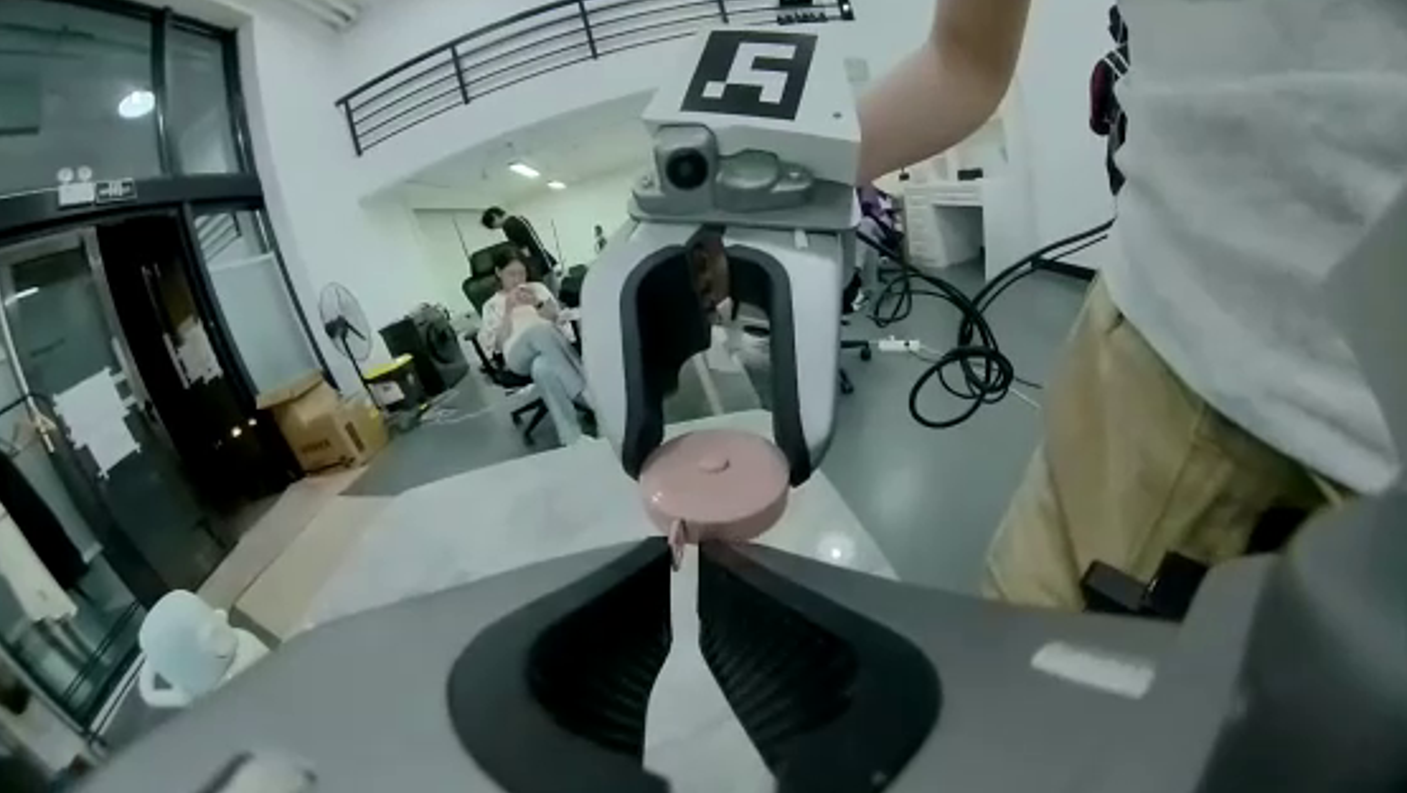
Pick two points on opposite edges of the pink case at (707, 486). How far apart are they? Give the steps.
Actual size ≈ 4.6 cm
Endpoints: (641, 489), (788, 483)
Apparent size = √((788 - 641)² + (489 - 483)²) = 147 px
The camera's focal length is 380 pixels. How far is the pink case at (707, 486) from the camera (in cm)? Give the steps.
Distance = focal length × actual size / apparent size = 380 × 4.6 / 147 = 11.9 cm
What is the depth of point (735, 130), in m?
0.142
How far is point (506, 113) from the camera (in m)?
3.478
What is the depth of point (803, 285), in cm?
14.0
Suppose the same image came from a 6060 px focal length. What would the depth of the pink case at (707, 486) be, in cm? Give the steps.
Distance = focal length × actual size / apparent size = 6060 × 4.6 / 147 = 189.6 cm
